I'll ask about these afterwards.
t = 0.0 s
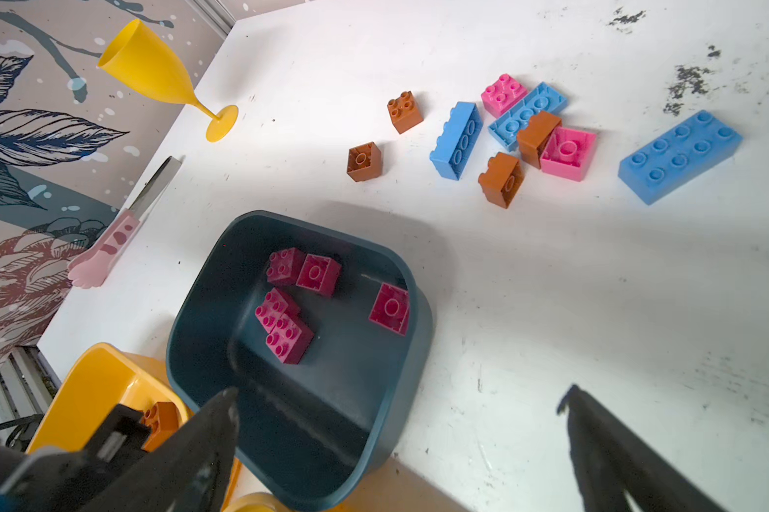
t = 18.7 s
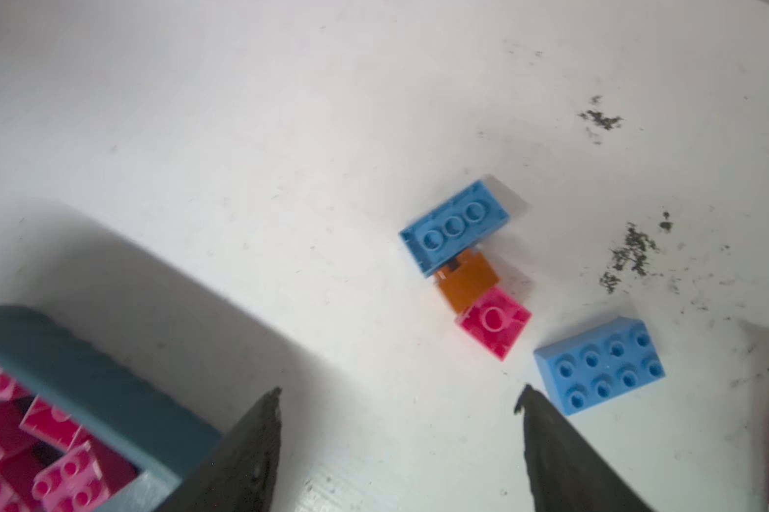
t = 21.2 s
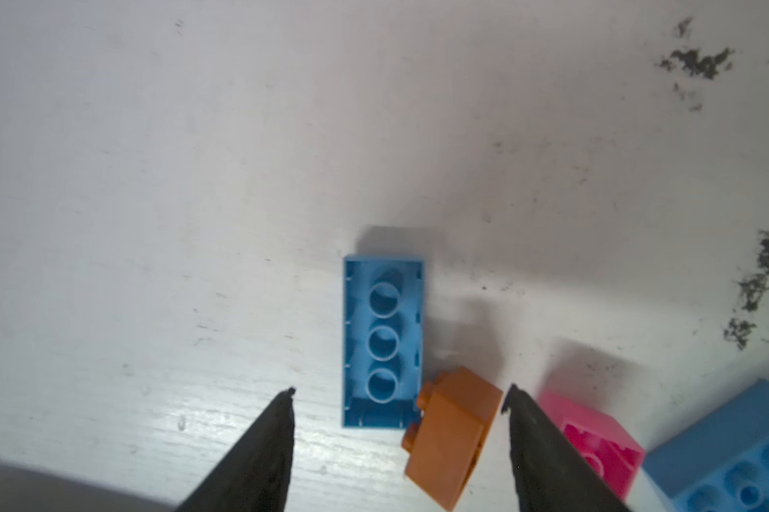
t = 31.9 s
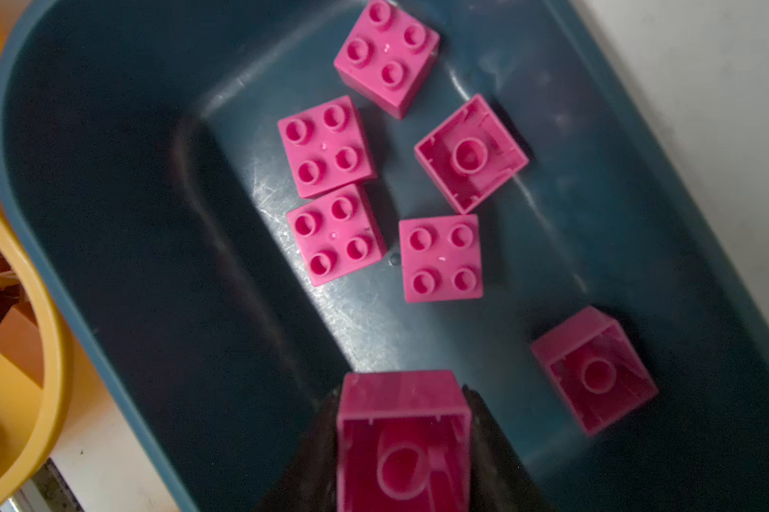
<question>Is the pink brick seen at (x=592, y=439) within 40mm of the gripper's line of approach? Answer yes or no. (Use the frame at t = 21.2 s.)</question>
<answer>No</answer>
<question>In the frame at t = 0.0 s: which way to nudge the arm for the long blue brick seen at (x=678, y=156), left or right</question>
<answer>Right</answer>
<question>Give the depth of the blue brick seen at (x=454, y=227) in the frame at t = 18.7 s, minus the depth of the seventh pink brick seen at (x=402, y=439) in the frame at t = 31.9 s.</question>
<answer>137mm</answer>
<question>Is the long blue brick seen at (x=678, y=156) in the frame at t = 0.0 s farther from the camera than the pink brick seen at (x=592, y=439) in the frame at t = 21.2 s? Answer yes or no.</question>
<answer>Yes</answer>
